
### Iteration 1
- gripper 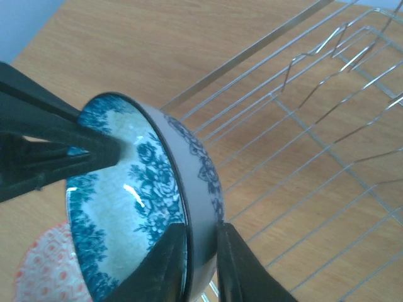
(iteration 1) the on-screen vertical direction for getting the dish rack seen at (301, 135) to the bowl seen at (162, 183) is down

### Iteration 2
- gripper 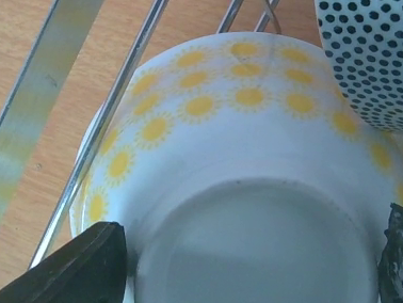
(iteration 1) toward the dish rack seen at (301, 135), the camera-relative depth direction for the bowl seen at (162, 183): farther
